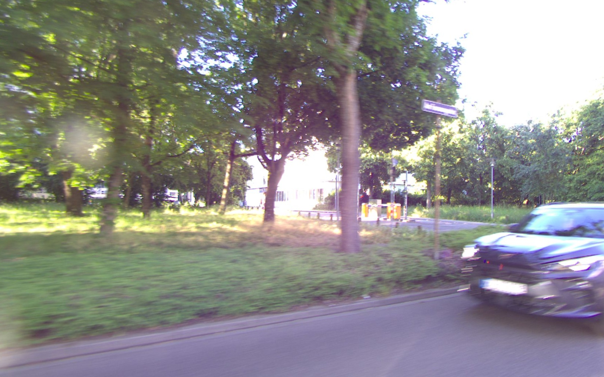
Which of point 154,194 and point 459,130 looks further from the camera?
point 154,194

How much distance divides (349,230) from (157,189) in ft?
120

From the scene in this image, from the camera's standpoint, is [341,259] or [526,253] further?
[341,259]

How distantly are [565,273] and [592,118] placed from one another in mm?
24187

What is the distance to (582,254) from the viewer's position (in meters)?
4.21

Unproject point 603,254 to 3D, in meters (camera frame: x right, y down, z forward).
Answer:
(3.75, 0.78, 4.27)

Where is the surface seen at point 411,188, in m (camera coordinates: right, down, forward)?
(15.01, 0.02, 48.67)

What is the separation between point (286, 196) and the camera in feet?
213

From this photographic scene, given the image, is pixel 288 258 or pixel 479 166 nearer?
pixel 288 258

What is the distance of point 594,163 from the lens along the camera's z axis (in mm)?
27671

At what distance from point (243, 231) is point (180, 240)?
7.39ft

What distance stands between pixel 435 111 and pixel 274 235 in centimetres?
689

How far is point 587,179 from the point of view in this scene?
27.9 m

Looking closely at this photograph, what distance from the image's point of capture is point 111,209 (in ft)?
34.1

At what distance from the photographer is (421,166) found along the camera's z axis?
32.1 m

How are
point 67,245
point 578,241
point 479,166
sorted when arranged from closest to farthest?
point 578,241 → point 67,245 → point 479,166

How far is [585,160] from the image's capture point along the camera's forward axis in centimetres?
2791

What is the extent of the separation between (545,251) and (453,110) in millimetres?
3513

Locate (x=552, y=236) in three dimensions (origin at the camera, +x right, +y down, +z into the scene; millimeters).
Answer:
(3482, 639, 4838)

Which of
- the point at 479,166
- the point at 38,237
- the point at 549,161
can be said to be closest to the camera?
the point at 38,237

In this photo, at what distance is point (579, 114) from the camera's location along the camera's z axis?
947 inches

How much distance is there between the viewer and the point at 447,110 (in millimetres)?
7005

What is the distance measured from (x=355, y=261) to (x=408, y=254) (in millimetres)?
1058
